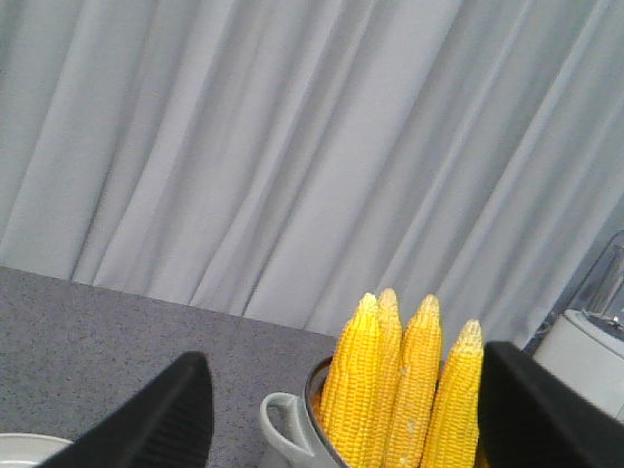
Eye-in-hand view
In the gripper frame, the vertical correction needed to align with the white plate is 24.0 cm down.
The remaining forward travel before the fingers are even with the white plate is 25.2 cm.
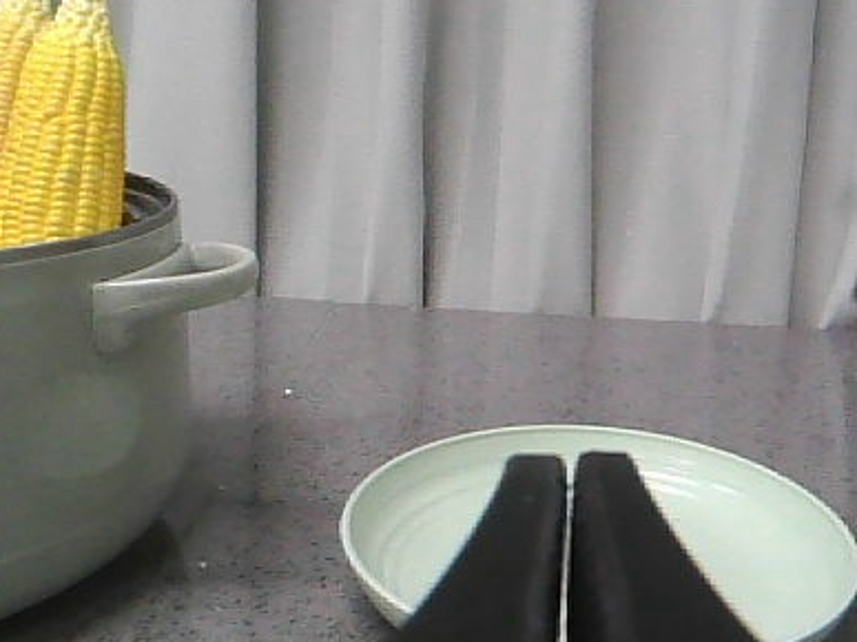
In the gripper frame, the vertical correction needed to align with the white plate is 19.8 cm down.
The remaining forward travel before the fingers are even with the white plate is 26.7 cm.
